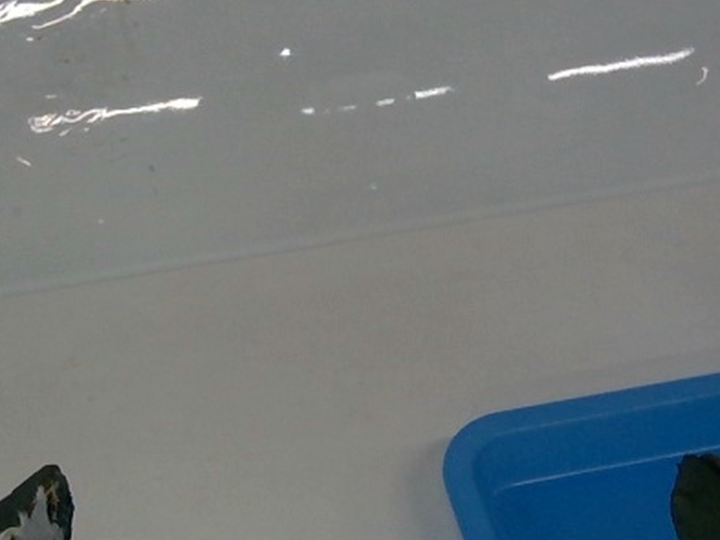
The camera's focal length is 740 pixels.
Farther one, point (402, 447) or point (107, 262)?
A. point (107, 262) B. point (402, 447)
A. point (107, 262)
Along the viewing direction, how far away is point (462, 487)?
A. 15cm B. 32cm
B. 32cm
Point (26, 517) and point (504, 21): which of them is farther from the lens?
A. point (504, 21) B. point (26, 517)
A. point (504, 21)
